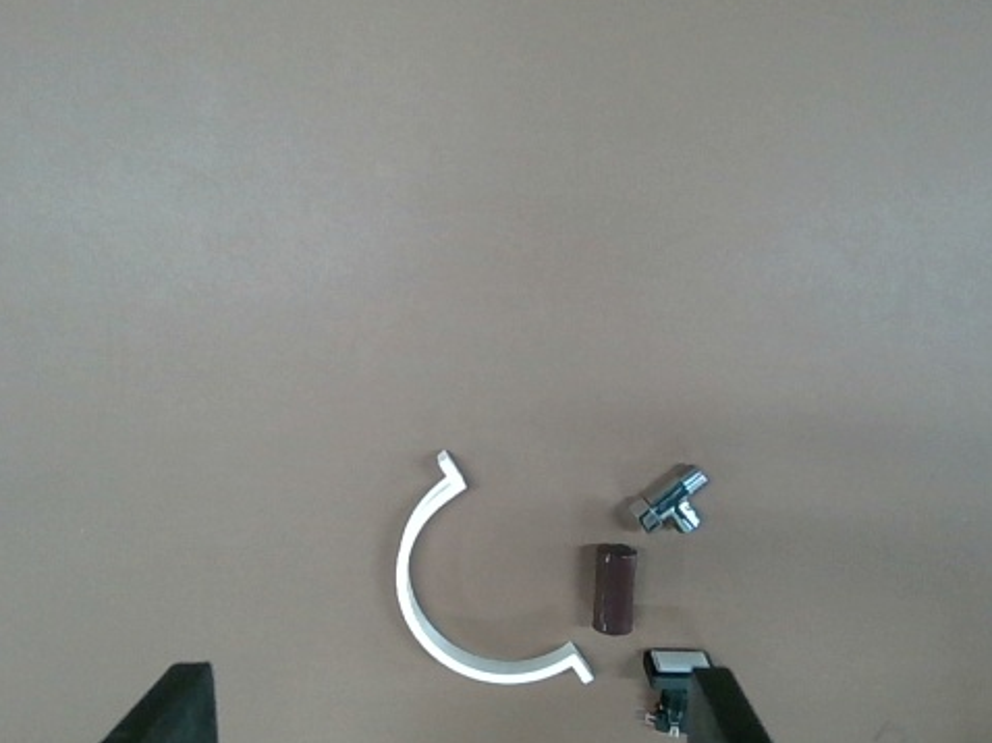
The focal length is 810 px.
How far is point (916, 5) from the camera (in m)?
0.560
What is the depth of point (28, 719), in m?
0.592
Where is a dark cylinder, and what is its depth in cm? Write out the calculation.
Position in the image: (613, 594)
Edge pixels: (613, 634), (616, 545)
Apparent span = sqrt((616 - 613)**2 + (634 - 545)**2) = 89 px
Physical span ~ 6.5 cm
Distance from the camera = focal length * physical span / apparent span = 810 * 6.5 / 89 = 59.2 cm
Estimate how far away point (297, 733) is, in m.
0.605
